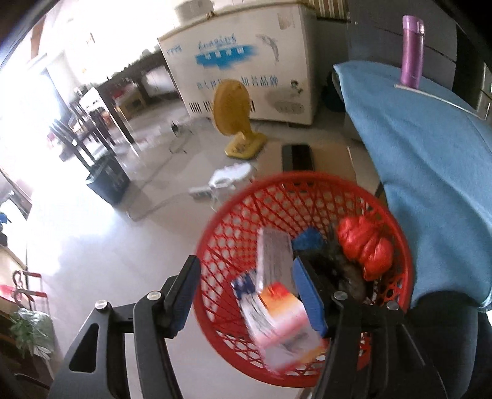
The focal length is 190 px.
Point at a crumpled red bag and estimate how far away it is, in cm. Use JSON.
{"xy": [366, 245], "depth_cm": 16.1}
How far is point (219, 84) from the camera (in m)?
0.83
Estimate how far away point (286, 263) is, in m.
0.22
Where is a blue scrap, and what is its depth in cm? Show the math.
Position in the image: (309, 239)
Edge pixels: (291, 240), (323, 237)
Apparent size = √((323 − 291)² + (240 − 237)²) = 32 px
True size ≈ 4.5 cm
Distance = focal length × true size ÷ apparent size = 190 × 4.5 ÷ 32 = 26.7 cm
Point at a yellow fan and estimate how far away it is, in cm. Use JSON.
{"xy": [232, 113], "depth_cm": 92.4}
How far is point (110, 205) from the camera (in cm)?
119.7
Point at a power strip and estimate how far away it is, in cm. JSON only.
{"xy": [227, 180], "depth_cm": 73.6}
